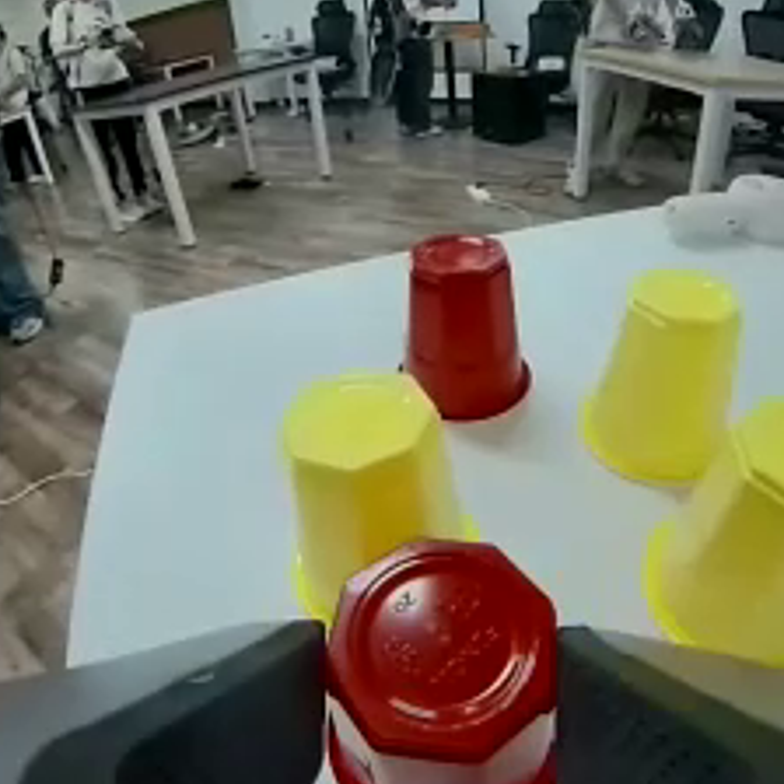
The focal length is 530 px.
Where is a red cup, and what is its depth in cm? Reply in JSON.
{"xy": [463, 341], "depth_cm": 24.6}
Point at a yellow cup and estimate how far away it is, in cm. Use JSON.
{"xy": [656, 407], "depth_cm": 21.2}
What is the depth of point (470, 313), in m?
0.24
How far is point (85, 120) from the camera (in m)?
2.42
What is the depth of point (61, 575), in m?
1.04
